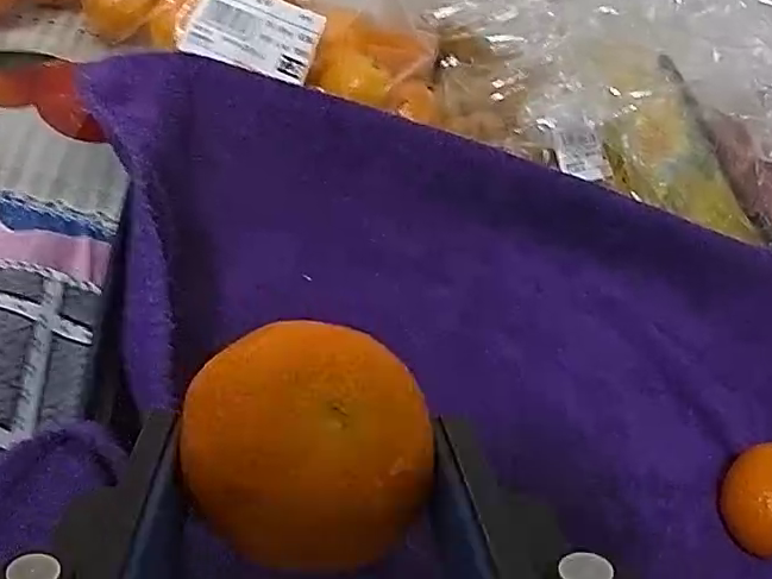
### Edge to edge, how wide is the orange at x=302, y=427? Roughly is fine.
4cm

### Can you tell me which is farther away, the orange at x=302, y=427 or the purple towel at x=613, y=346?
The purple towel

